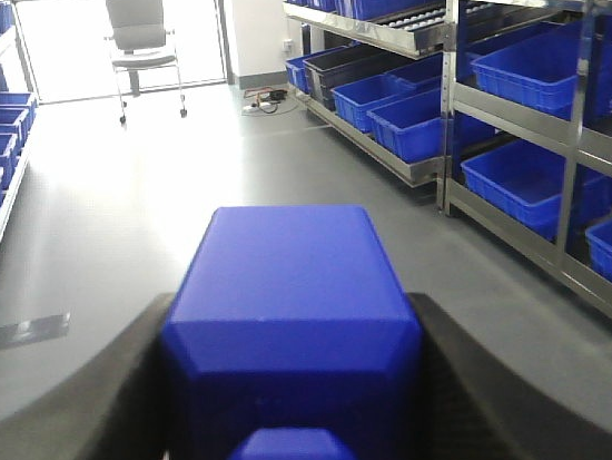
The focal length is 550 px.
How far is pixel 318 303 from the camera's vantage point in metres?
0.101

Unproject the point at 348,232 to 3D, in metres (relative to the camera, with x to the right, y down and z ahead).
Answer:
(0.010, 0.001, 0.133)

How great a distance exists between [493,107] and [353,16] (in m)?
0.987

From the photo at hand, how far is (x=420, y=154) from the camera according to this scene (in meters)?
2.344

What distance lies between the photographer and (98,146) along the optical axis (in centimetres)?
354.9

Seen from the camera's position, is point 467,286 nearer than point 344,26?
Yes

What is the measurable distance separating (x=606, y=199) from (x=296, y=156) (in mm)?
1713

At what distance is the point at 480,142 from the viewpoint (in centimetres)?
235.0

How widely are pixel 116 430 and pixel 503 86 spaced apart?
1.910 metres

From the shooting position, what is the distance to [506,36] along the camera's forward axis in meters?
2.195

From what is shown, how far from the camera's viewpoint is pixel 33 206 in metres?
2.769

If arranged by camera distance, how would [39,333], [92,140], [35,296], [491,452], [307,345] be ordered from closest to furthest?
1. [491,452]
2. [307,345]
3. [39,333]
4. [35,296]
5. [92,140]

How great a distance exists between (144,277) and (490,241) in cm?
132.3

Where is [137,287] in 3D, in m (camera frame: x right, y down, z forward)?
(-0.616, 0.211, 2.020)

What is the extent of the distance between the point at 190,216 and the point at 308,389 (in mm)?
2490

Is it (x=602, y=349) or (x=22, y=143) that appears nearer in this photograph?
(x=602, y=349)

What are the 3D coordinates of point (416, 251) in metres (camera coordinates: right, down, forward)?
(0.422, 0.080, 2.113)

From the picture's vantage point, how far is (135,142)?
3.581m

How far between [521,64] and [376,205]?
2.793ft

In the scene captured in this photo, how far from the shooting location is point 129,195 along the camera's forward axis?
9.177 ft

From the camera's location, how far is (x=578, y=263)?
1.653 m

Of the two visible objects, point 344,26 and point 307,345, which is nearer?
point 307,345

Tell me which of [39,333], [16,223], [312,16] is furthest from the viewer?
[312,16]
